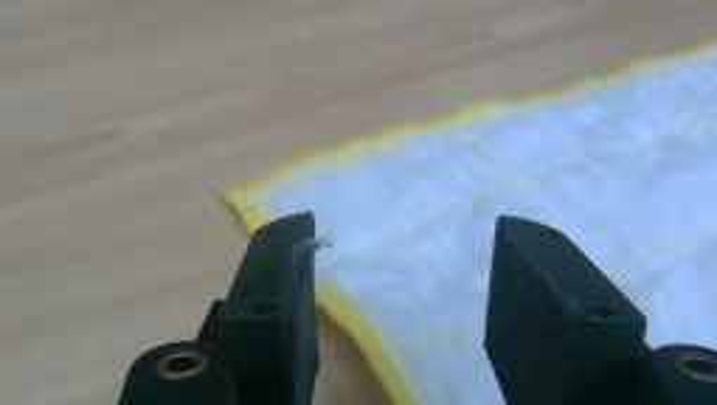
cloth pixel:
[664, 192]
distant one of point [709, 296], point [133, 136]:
point [133, 136]
